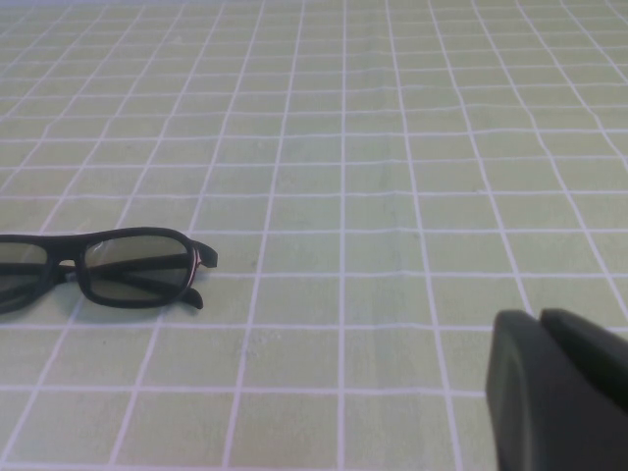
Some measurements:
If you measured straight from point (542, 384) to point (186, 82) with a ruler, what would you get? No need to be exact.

548 millimetres.

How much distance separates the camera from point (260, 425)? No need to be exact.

276 millimetres.

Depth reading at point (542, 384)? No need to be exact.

84 millimetres.

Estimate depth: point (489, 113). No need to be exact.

521 millimetres.

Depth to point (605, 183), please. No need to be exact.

432 millimetres.

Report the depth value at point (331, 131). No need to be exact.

501 millimetres.

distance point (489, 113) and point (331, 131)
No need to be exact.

141 millimetres.

